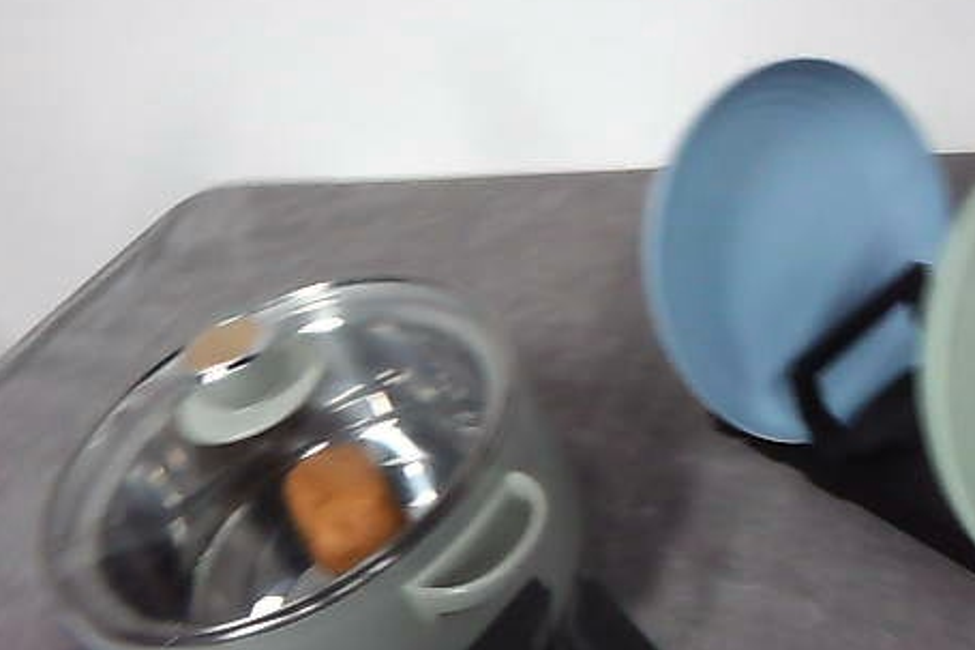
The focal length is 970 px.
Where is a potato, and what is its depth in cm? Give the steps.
Position in the image: (339, 500)
Edge pixels: (299, 530), (388, 478)
Span in pixels = √((388 - 299)² + (530 - 478)²) = 103 px
Real span ≈ 5.0 cm
Depth = focal length · real span / span in pixels = 970 · 5.0 / 103 = 47.1 cm
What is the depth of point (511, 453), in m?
0.432
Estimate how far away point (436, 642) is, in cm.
40.9
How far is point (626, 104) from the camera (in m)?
0.817
